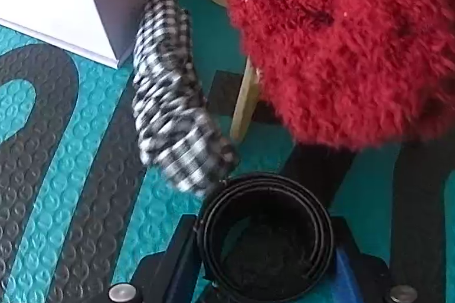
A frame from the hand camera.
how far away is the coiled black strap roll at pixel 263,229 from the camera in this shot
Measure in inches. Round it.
It's roughly 6 in from the lens.
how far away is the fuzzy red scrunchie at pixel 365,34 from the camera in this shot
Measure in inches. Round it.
It's roughly 4 in from the lens.
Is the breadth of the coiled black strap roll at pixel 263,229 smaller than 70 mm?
Yep
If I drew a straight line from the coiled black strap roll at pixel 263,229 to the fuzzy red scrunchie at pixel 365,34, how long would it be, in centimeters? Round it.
8 cm or so.
